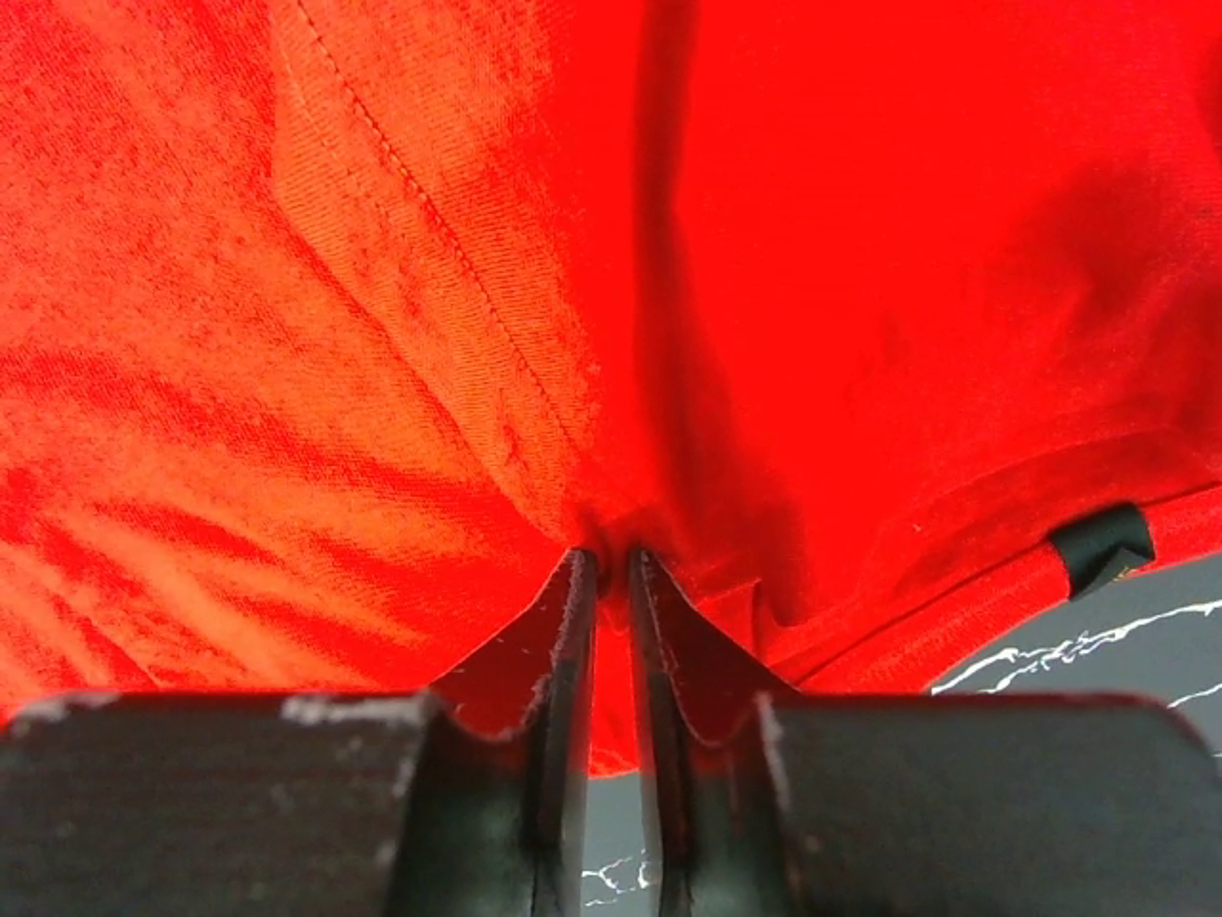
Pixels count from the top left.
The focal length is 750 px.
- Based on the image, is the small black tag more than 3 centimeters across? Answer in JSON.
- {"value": false}
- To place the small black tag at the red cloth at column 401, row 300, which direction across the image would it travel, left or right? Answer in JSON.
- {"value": "left"}
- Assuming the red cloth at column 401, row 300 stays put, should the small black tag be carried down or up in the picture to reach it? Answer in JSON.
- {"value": "up"}
